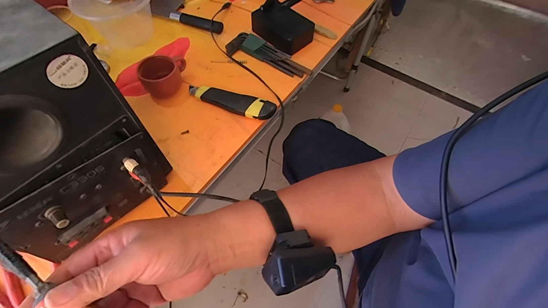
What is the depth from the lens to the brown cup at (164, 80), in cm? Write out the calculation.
Edges: (137, 68), (185, 68)
True size parallel to the image plane: about 8.4 cm
Apparent size = 185 - 137 = 48 px
Focal length: about 250 px
Depth = focal length * true size / apparent size = 250 * 8.4 / 48 = 43.8 cm
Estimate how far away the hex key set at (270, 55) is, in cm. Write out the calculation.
Edges: (225, 45), (304, 73)
True size parallel to the image plane: about 16.6 cm
Apparent size = sqrt((304 - 225)^2 + (73 - 45)^2) = 84 px
Depth = focal length * true size / apparent size = 250 * 16.6 / 84 = 49.4 cm
